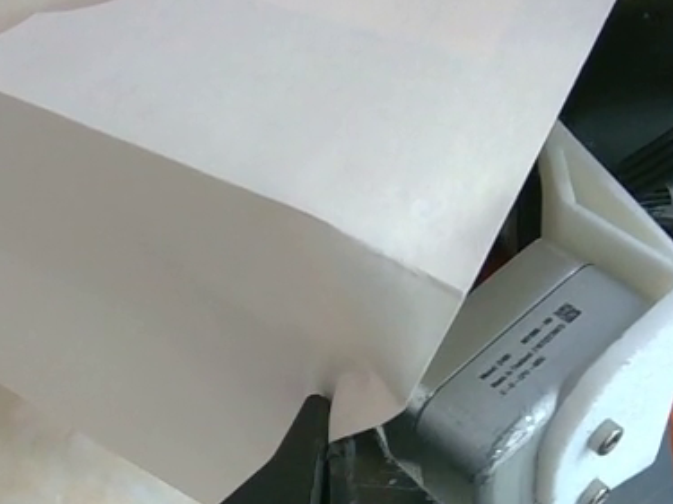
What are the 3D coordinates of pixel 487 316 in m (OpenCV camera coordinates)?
(0.023, 0.010, 0.120)

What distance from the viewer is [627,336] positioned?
0.362ft

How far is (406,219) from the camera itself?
4.39 inches

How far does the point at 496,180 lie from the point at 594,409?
36 mm

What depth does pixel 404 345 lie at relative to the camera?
0.114 m

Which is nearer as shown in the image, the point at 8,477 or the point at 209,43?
the point at 209,43

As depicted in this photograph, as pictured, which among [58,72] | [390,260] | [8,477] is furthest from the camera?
[8,477]

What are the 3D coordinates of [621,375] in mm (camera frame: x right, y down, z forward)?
(40, 18, 108)

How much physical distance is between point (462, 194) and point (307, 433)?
1.67 inches

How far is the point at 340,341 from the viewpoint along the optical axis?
123 mm

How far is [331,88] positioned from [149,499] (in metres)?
0.259

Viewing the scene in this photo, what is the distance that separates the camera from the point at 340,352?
12.4 cm

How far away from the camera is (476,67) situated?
0.413ft

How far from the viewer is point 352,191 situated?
113 millimetres

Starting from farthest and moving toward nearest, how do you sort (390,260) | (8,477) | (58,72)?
1. (8,477)
2. (58,72)
3. (390,260)

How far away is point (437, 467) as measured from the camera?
0.377ft

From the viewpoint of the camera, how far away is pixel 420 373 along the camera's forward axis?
114mm

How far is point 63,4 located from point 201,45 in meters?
0.031

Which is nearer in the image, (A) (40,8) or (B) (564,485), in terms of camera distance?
(B) (564,485)

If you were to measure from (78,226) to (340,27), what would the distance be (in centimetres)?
5.9

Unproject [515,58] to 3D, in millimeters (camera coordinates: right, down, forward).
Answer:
(29, -31, 127)

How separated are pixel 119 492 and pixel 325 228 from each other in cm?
25.4
